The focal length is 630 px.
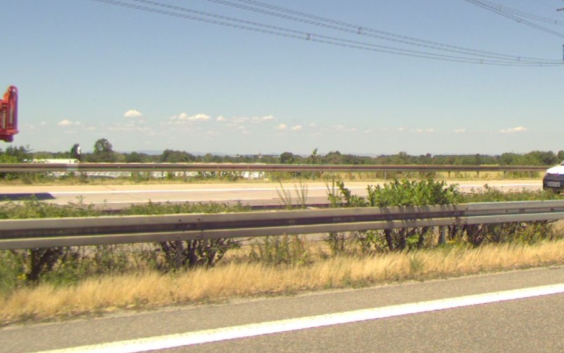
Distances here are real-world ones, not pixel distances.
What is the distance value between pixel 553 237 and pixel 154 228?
591 centimetres

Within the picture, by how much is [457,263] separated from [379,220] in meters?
1.16

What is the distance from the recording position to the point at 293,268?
735cm

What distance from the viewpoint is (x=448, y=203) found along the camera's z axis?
8.93 meters

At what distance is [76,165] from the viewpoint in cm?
2445

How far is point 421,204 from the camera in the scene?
8.70 meters

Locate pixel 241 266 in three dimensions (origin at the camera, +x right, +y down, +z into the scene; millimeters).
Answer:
(-433, 958, 7176)

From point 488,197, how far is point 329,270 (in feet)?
10.8

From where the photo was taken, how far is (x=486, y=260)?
8.37 metres

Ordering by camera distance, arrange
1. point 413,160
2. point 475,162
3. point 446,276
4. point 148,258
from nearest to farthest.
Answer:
point 446,276 < point 148,258 < point 413,160 < point 475,162

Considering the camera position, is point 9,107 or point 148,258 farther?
point 9,107

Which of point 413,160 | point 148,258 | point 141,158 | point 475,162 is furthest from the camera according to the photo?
point 475,162

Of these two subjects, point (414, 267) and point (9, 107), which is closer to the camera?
point (414, 267)

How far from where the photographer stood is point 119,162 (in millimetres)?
25144

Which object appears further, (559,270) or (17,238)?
(559,270)

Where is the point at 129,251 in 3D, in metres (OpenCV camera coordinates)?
(-1.71, 0.82, 7.44)

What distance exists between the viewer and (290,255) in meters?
8.07

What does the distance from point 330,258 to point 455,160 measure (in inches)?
1161

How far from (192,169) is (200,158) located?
325 centimetres

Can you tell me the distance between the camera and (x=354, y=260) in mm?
7785

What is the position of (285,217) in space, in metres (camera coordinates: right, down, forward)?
(0.06, 0.49, 7.96)

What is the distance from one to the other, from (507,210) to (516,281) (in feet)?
9.26

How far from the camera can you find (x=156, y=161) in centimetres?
2571
